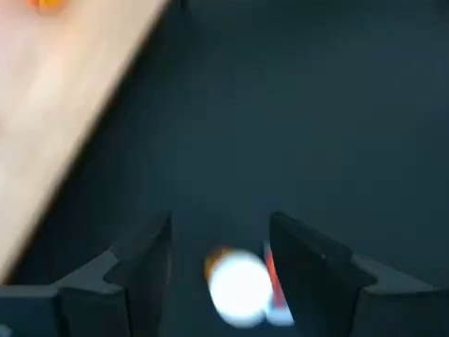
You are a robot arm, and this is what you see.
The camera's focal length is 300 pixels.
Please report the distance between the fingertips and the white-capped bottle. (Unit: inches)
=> My estimate: 5.0 in.
